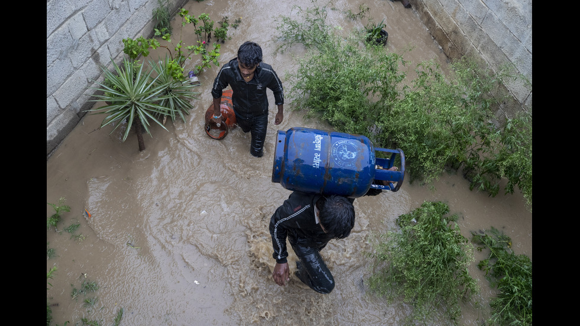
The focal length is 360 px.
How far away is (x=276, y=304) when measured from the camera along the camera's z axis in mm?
3213

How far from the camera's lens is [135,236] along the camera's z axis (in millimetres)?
3512

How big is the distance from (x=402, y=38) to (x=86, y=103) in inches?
199

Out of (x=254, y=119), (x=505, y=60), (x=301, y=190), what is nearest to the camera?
(x=301, y=190)

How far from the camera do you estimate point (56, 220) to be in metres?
3.47

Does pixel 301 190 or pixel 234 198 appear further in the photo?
pixel 234 198

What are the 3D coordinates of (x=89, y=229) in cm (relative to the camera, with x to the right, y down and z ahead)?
(-197, 65, 349)

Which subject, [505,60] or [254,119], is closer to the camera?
[254,119]

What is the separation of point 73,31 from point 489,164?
15.9 ft

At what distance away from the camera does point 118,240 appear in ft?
11.4

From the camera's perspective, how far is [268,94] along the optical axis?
4.83 m

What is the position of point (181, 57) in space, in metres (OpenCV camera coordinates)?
(-1.43, -1.39, 4.71)

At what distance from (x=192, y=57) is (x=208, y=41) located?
50 cm

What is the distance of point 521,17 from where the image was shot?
15.3 feet

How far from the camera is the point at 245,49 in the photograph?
319 centimetres

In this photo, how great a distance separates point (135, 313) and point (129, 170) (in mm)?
1555

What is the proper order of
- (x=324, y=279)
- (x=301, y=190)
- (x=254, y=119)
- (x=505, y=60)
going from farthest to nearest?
(x=505, y=60) → (x=254, y=119) → (x=324, y=279) → (x=301, y=190)

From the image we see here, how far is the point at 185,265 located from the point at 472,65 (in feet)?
15.4

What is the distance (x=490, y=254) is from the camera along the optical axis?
3.68 m

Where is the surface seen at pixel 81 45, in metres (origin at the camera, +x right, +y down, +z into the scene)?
(-2.40, -1.35, 4.10)

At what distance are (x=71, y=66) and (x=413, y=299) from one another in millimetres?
4368

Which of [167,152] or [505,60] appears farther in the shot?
[505,60]

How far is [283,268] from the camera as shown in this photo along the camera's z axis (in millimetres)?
2787
